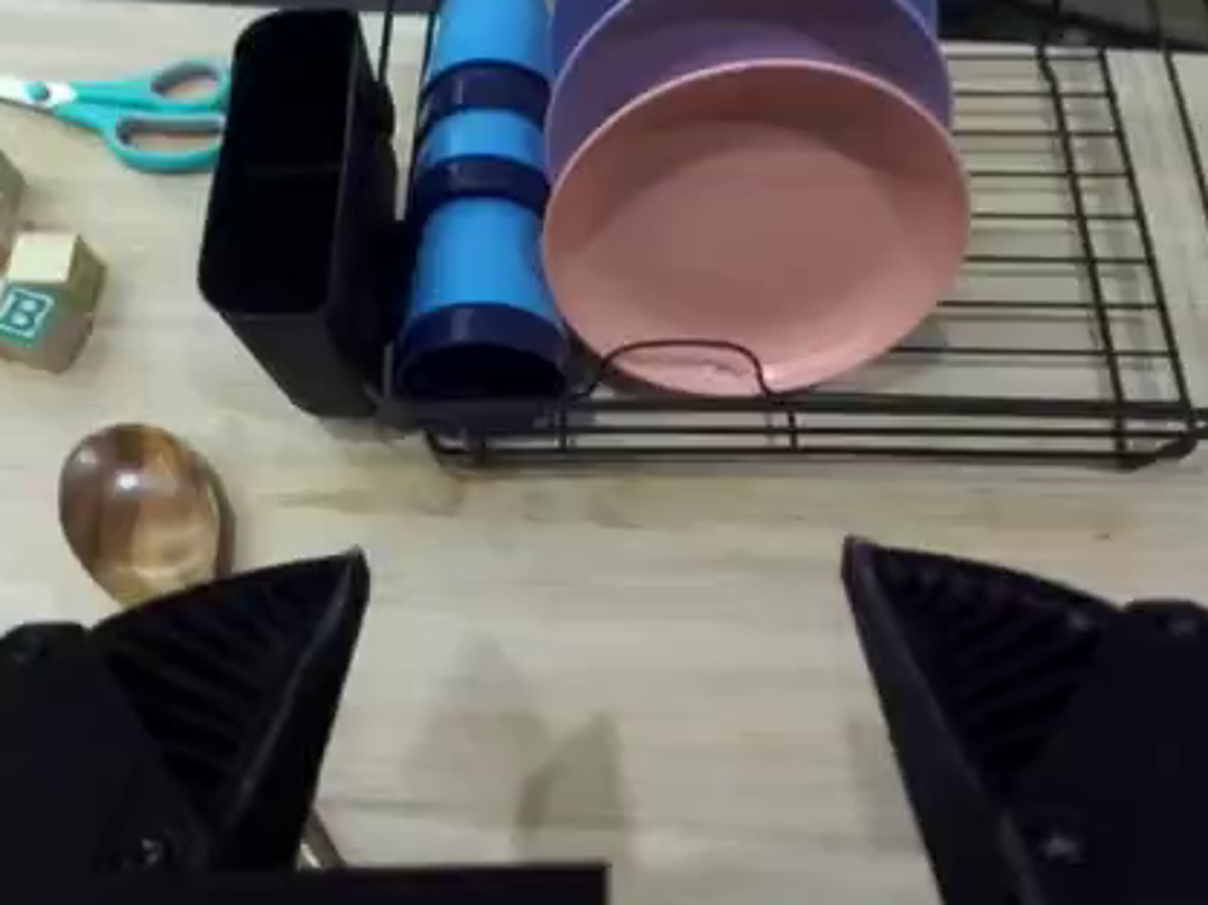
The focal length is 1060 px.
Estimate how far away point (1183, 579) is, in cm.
49.8
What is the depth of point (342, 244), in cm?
42.1
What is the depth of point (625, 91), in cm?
45.7
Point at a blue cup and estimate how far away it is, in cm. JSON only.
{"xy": [484, 328], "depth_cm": 44.0}
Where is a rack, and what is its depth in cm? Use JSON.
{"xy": [1088, 359], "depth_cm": 54.3}
